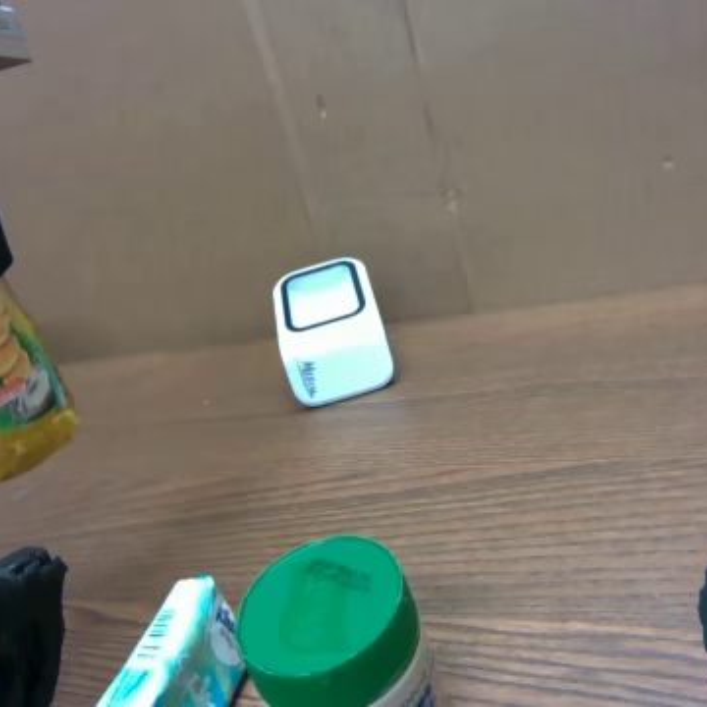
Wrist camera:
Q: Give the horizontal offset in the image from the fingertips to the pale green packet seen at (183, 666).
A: Left by 0.094 m
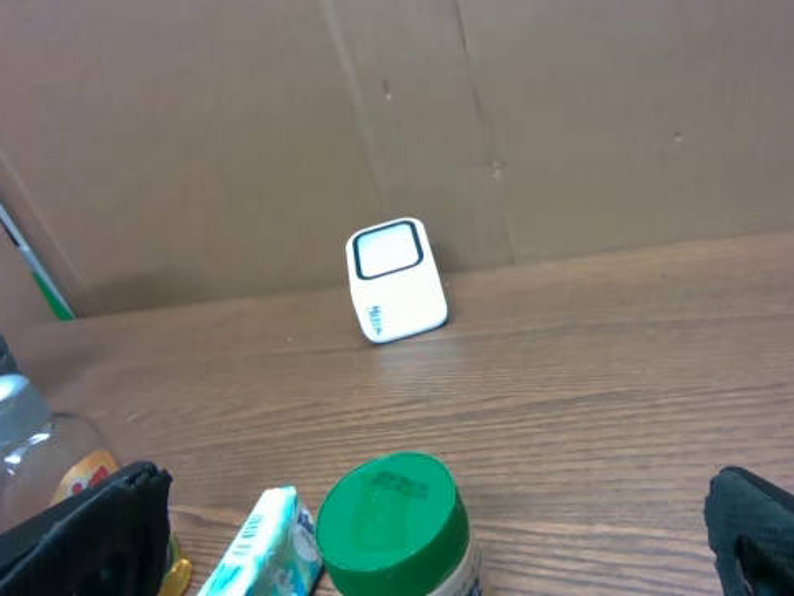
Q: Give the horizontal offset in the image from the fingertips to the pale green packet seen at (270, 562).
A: Left by 0.094 m
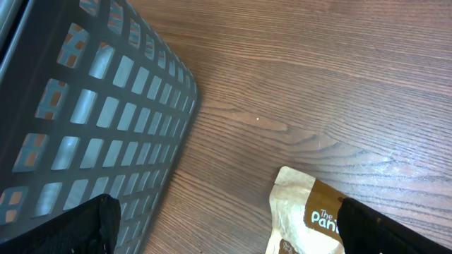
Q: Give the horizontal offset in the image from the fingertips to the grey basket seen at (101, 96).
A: Left by 0.096 m
